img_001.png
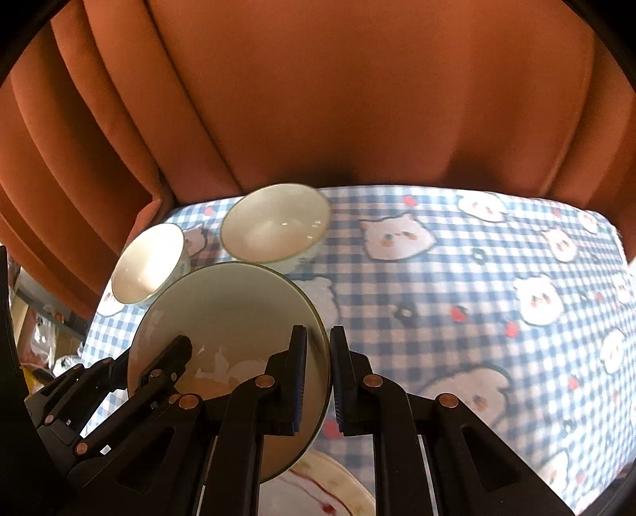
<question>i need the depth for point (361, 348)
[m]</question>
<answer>0.239 meters</answer>
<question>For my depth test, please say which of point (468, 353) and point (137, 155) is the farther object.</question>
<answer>Point (137, 155)</answer>
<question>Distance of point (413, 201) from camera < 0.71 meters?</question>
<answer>Yes</answer>
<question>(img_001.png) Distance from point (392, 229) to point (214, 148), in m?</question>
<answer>0.288 meters</answer>
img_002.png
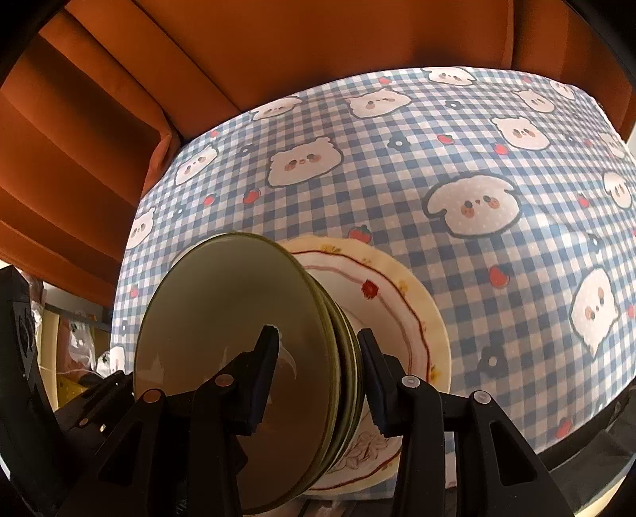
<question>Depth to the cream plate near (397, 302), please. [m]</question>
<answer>0.152 meters</answer>
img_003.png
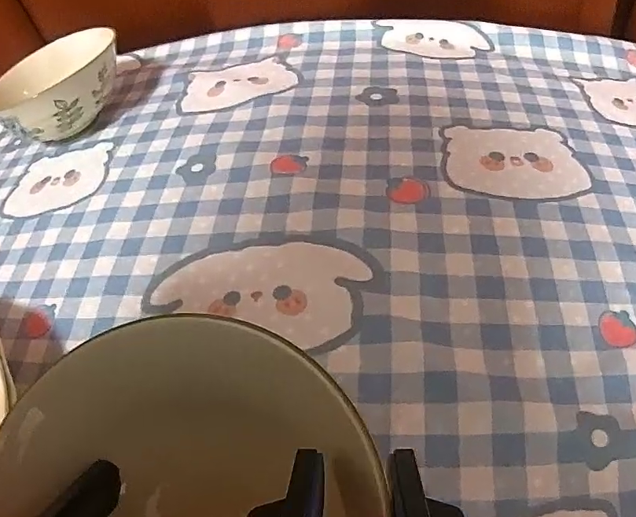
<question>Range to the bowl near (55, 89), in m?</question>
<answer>0.305 meters</answer>
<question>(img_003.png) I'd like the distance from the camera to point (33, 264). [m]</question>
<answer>0.286 meters</answer>
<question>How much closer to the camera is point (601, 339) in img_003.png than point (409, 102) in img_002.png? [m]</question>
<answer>0.079 meters</answer>
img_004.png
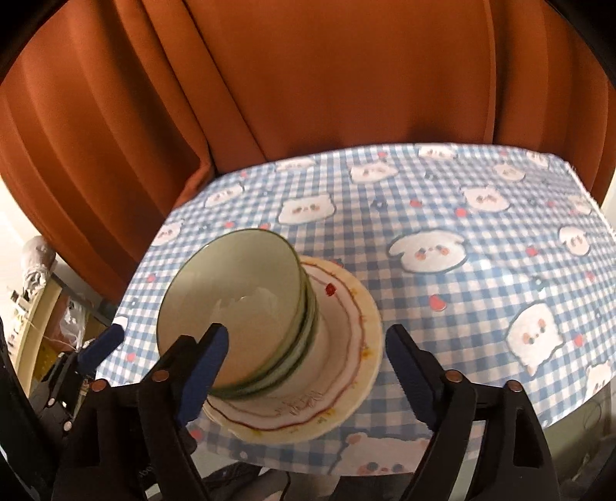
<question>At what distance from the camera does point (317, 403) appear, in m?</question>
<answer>0.167 meters</answer>
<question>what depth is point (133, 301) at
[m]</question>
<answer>0.366 meters</answer>
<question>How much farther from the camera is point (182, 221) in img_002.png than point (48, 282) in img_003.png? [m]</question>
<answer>0.057 meters</answer>
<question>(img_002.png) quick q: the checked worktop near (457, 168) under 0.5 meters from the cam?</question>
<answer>Yes</answer>
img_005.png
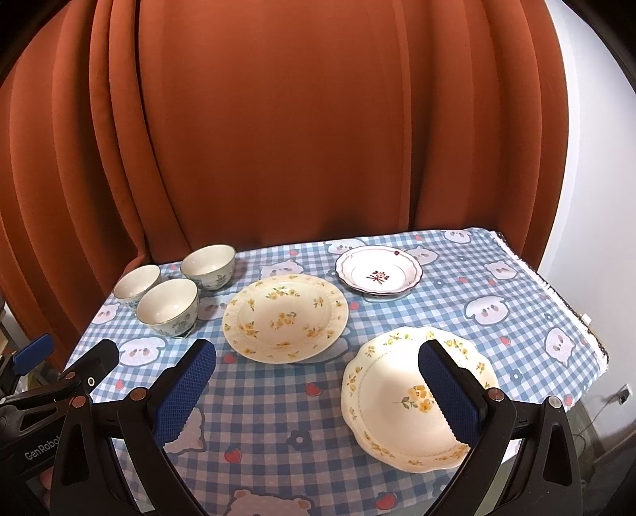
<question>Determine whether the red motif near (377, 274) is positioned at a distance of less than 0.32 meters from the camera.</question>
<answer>No</answer>
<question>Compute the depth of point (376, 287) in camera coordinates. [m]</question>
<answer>0.469 meters</answer>
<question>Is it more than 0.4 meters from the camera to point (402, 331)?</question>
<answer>No</answer>
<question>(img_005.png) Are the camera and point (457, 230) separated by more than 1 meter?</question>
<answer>No</answer>
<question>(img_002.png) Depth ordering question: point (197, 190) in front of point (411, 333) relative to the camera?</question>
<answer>No</answer>
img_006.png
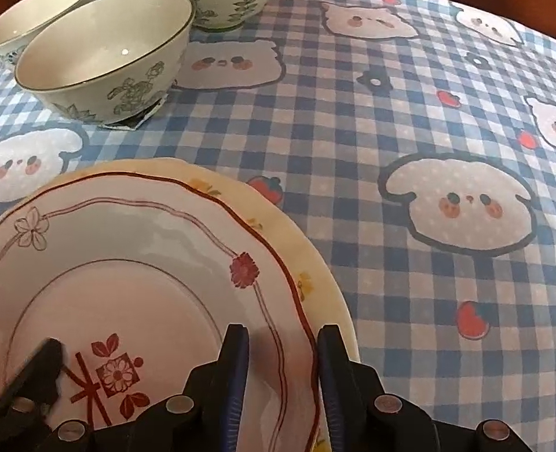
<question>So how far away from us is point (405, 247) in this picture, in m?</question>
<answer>0.193 meters</answer>
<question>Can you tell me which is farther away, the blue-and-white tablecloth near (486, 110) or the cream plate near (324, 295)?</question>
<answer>The blue-and-white tablecloth</answer>
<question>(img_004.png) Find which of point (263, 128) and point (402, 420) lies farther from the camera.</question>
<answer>Point (263, 128)</answer>
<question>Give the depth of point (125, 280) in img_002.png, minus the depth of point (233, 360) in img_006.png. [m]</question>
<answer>0.242 meters</answer>
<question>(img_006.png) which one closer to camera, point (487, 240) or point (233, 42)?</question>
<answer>Point (487, 240)</answer>
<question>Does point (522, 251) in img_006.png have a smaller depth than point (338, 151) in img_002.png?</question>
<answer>Yes</answer>
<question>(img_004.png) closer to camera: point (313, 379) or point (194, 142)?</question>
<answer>Point (313, 379)</answer>
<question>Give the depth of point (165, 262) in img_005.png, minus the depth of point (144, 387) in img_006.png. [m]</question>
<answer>0.483 meters</answer>
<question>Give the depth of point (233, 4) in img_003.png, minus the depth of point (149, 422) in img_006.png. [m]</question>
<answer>0.373 meters</answer>
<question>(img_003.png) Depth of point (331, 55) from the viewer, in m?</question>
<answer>0.405 meters</answer>
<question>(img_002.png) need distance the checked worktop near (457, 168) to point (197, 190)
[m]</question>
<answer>0.372 meters</answer>
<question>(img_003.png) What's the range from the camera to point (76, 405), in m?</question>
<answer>0.131 meters</answer>
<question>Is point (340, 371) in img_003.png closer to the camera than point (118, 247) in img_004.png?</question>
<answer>Yes</answer>
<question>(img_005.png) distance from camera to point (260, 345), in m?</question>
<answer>0.341 meters</answer>
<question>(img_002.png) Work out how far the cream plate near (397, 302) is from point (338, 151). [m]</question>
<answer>0.219 meters</answer>
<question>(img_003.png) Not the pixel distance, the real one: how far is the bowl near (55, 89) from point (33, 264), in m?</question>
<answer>0.129 meters</answer>
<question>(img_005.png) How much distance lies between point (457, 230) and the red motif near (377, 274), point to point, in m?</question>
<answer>0.341 meters</answer>
